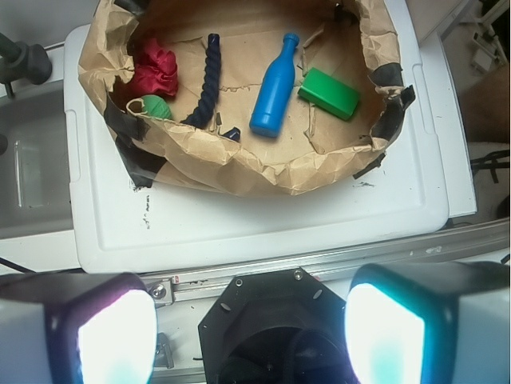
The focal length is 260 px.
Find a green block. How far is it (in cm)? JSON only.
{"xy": [329, 93], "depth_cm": 27.1}
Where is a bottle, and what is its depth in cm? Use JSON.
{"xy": [273, 88], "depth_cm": 26.7}
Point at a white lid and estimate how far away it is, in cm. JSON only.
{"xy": [263, 224], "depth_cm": 27.9}
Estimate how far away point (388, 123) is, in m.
0.181
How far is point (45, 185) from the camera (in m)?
0.286
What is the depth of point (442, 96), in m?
0.287
